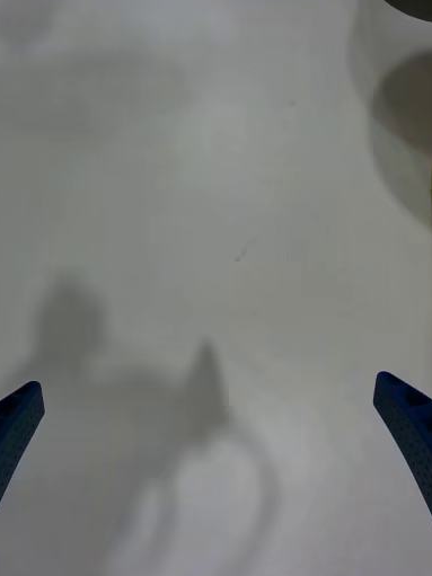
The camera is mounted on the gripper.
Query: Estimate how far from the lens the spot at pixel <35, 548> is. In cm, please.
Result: 31.0
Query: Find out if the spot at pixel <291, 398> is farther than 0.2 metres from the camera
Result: yes
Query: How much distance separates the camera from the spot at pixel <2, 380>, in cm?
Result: 33.3
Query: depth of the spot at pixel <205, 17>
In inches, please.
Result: 17.0
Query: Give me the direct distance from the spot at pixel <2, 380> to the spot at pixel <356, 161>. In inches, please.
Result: 13.9
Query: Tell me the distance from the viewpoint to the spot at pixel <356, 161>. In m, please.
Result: 0.407
